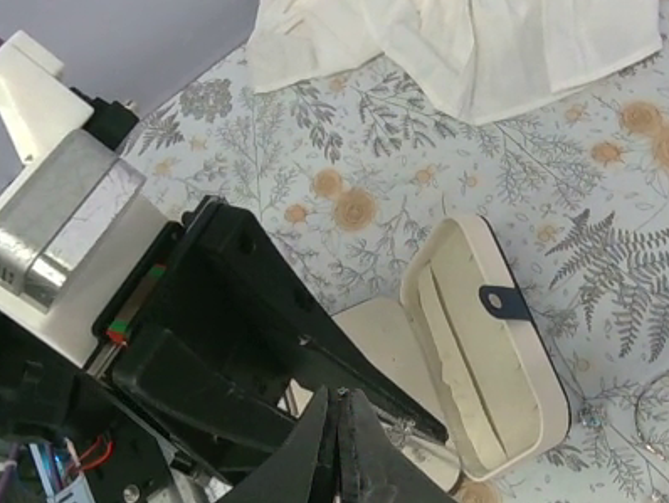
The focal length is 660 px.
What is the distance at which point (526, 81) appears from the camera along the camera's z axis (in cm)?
56.5

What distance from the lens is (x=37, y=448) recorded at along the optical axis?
59.9 cm

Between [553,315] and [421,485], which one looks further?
[553,315]

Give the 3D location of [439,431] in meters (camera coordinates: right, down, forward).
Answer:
(0.041, 0.071, 0.254)

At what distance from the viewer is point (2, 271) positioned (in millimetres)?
180

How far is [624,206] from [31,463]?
1.857 ft

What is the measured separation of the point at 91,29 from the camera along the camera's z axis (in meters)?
0.674

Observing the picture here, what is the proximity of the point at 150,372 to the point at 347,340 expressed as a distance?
0.079 metres

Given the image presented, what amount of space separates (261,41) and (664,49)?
368 mm

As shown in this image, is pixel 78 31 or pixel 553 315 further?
pixel 78 31

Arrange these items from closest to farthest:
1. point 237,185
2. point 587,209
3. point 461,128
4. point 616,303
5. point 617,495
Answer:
point 617,495
point 616,303
point 587,209
point 461,128
point 237,185

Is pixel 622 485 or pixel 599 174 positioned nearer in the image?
pixel 622 485

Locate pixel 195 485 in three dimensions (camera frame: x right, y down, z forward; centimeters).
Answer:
(-11.5, 19.4, 53.0)

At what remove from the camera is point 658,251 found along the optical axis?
0.482 meters

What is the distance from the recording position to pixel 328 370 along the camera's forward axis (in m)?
0.255

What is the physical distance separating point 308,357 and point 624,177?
36.3 cm

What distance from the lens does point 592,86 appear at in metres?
0.552

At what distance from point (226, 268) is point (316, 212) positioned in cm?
36.6

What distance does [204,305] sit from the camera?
0.781ft

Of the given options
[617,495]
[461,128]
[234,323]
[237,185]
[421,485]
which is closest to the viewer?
[421,485]

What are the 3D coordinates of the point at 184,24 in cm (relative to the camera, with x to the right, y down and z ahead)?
(-15.8, -23.7, 71.9)

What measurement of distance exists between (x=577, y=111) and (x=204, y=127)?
355 millimetres

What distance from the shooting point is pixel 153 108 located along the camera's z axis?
727 millimetres
